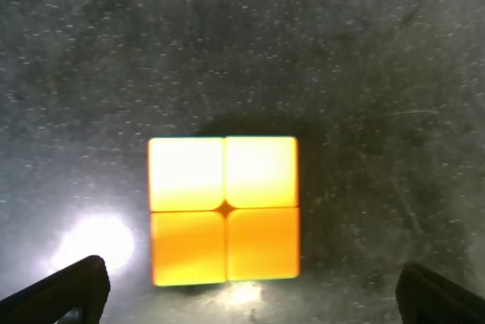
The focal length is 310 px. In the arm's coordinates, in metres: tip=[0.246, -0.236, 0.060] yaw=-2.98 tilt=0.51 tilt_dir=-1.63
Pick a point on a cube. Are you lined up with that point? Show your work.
Cube: at (224, 209)
Going straight down, the gripper lands at: (251, 259)
Gap right in the picture ≈ -0.009 m
Gap up in the picture ≈ 0.018 m
Picture right, in the arm's axes = (cos(yaw), sin(yaw)) = (cos(-2.98), sin(-2.98)) = (-0.987, -0.161)
Picture up, in the arm's axes = (-sin(yaw), cos(yaw)) = (0.161, -0.987)
Move = gap right × picture right + gap up × picture up = -0.009 × (-0.987, -0.161) + 0.018 × (0.161, -0.987) = (0.012, -0.016) m
Goal = tip + move = (0.246, -0.236) + (0.012, -0.016) = (0.258, -0.252) m
Length of the move = √(0.012² + (-0.016)²) = 0.02000 m
Lined up (within 0.02 m)? 0.02000 ≥ 0.02, so no
